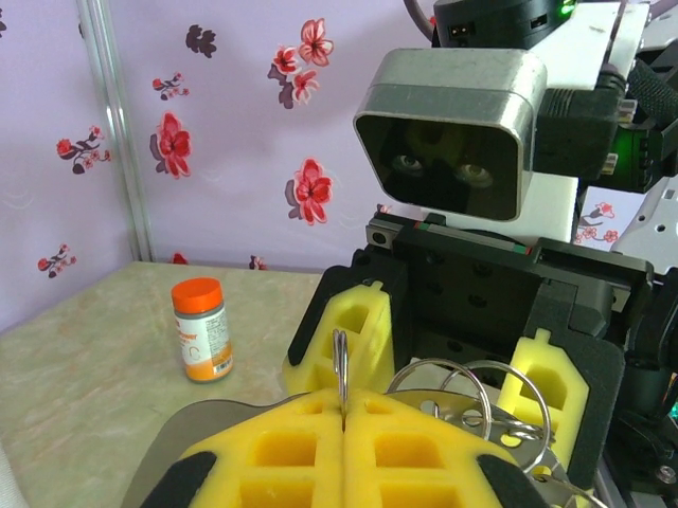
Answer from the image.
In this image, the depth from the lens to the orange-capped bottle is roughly 43.6 centimetres.
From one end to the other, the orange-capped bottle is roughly 11.5 centimetres.
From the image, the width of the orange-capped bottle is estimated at 4.9 centimetres.
